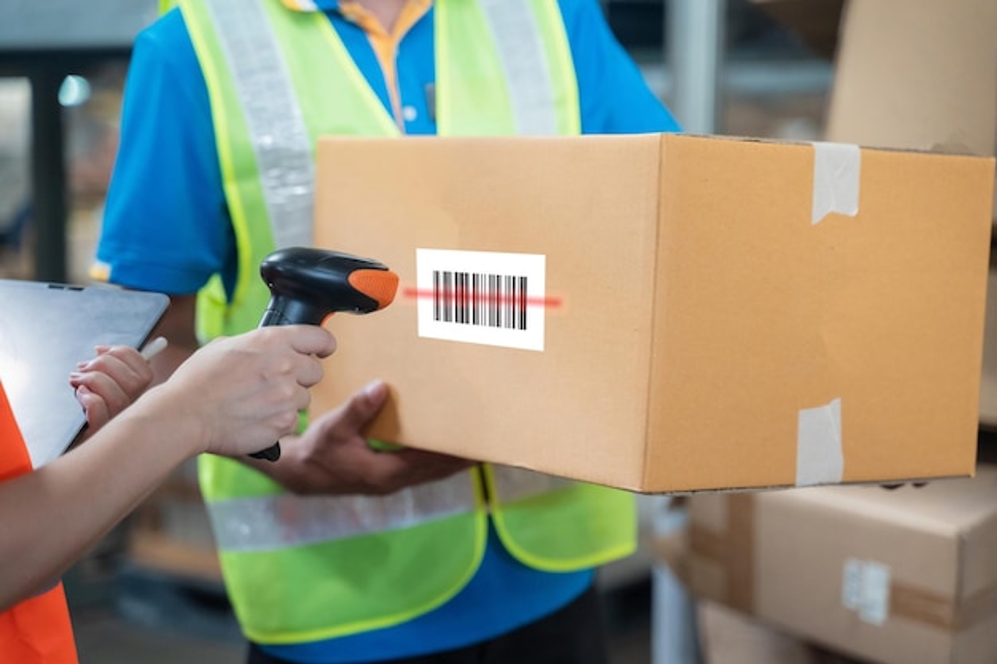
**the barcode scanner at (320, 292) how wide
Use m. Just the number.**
0.082

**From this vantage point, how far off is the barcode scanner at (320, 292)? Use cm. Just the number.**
125.0

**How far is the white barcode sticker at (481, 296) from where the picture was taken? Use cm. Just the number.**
131.4

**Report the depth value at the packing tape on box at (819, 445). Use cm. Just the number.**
129.7

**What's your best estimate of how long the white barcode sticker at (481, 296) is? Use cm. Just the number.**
10.2

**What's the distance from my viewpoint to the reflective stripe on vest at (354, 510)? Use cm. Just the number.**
157.8

